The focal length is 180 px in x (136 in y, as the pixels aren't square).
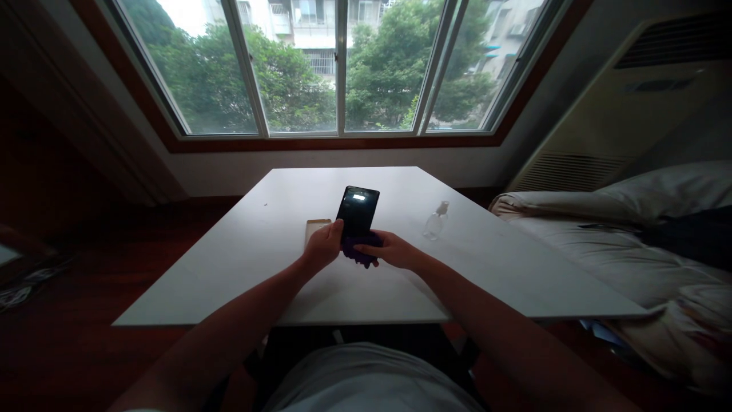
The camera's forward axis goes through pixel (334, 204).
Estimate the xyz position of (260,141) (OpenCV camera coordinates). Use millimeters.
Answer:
(-707, -801, 1707)

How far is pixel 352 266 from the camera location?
1.332 ft

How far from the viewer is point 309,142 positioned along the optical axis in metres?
1.824

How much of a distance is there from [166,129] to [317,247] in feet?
6.941

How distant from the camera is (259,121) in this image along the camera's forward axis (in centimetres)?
153.9

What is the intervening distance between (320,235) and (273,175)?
2.717 ft

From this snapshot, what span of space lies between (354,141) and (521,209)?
5.167 ft

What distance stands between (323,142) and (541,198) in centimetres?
180.2

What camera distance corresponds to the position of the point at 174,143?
1.652 meters

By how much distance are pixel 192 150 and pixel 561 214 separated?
2.986 m

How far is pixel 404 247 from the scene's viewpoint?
12.90 inches

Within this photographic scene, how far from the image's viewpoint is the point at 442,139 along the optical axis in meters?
1.884

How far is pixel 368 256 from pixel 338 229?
0.287 feet

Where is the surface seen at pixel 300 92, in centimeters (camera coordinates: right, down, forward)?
(-123.9, -548.3, 657.8)

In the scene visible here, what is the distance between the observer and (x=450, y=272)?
302 millimetres

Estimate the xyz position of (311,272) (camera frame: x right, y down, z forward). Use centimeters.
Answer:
(-4.1, 15.9, 31.7)

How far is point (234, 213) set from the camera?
2.064 ft

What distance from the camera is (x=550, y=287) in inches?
15.41
